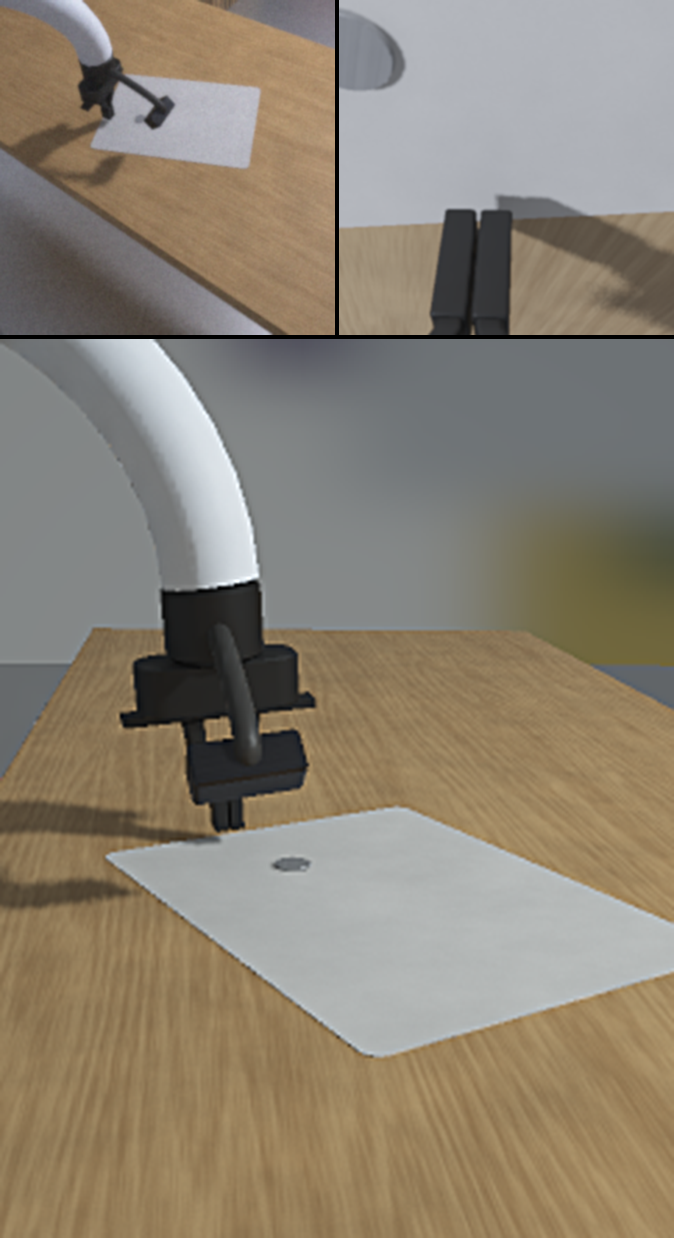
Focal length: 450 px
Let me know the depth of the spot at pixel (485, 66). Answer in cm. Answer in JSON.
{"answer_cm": 9.5}
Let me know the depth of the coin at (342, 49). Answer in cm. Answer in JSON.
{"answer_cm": 9.2}
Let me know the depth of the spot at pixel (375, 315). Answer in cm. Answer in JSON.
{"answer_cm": 24.2}
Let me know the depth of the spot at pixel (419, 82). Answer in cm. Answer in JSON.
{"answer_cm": 10.1}
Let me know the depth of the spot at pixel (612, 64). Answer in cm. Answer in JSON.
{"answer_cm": 9.1}
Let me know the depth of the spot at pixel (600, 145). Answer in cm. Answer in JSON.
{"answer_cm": 11.2}
